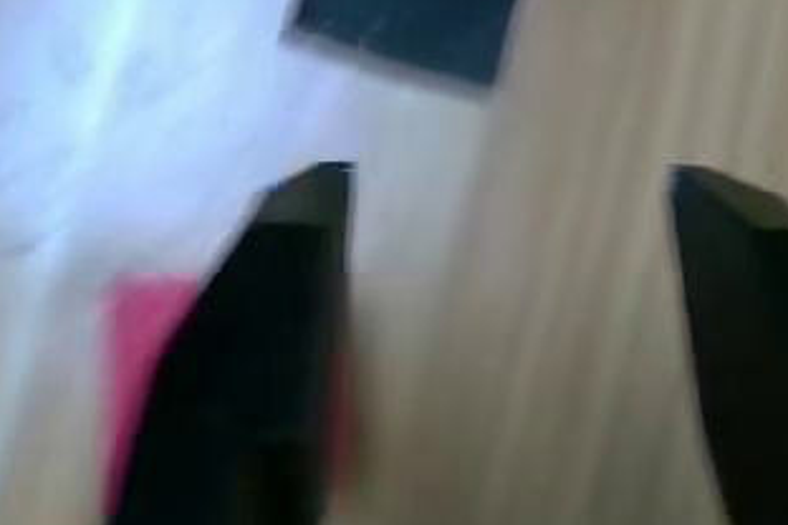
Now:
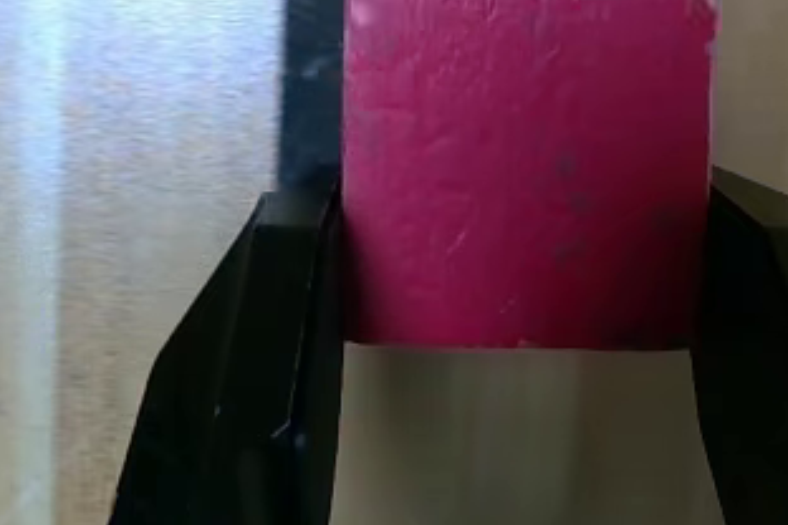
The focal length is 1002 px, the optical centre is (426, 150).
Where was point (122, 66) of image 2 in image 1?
out of view
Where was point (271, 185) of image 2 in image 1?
out of view
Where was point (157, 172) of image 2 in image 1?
out of view
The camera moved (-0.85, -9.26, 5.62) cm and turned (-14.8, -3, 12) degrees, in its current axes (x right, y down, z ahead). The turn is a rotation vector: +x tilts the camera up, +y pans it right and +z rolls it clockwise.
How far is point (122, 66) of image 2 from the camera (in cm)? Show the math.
In image 1: out of view, so can't triangulate
Estimated depth ≈ 14.3 cm
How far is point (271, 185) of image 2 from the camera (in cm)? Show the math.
In image 1: out of view, so can't triangulate
Estimated depth ≈ 14.6 cm
